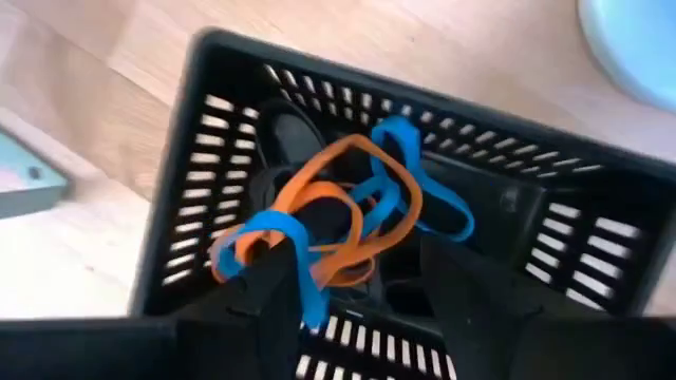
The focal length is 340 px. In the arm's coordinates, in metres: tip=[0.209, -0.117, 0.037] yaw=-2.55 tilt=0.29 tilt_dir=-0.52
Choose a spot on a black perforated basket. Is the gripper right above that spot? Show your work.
Black perforated basket: at (568, 196)
Spot straight below the gripper: (371, 235)
Offset right in the picture ≈ 0.077 m
Offset up in the picture ≈ 0.012 m
Picture right, in the arm's axes = (cos(yaw), sin(yaw)) = (cos(-2.55), sin(-2.55)) = (-0.830, -0.558)
Picture up, in the arm's axes = (-sin(yaw), cos(yaw)) = (0.558, -0.830)
Move = offset right · picture right + offset up · picture up = 0.077 · (-0.830, -0.558) + 0.012 · (0.558, -0.830) = (-0.057, -0.053) m
New position = tip + move = (0.209, -0.117) + (-0.057, -0.053) = (0.152, -0.170) m
Length of the move = √((-0.057)² + (-0.053)²) = 0.078 m
Lined up (within 0.02 m)? 0.078 ≥ 0.02, so no
